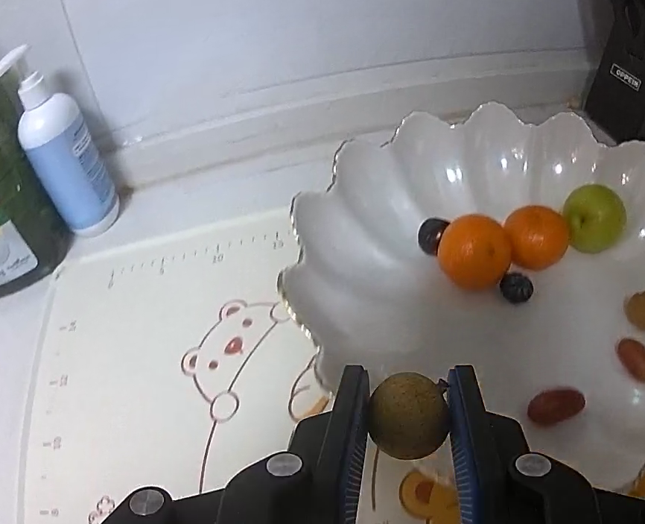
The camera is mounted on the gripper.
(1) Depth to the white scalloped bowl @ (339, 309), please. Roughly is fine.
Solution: roughly 26 cm
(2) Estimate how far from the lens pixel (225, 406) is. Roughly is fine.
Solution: roughly 27 cm
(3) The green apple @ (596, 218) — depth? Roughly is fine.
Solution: roughly 26 cm
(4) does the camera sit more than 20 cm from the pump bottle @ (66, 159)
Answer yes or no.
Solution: yes
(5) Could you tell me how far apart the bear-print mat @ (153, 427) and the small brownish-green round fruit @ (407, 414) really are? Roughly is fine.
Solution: roughly 22 cm
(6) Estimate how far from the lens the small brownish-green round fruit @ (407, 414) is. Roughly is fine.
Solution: roughly 10 cm
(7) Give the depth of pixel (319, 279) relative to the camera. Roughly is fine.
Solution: roughly 26 cm
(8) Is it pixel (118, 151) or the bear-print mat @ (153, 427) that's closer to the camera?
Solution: the bear-print mat @ (153, 427)
